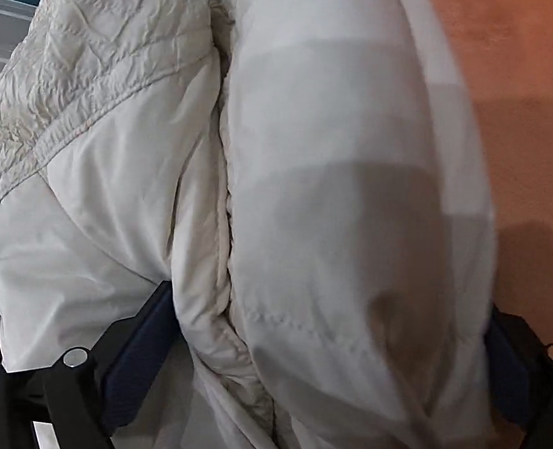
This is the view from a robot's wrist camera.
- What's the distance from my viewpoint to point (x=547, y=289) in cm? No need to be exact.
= 7
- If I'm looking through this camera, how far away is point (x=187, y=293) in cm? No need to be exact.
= 10
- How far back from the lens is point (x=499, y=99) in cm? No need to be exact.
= 9
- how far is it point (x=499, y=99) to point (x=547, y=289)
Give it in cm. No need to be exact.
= 6
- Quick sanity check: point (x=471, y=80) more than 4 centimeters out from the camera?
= Yes
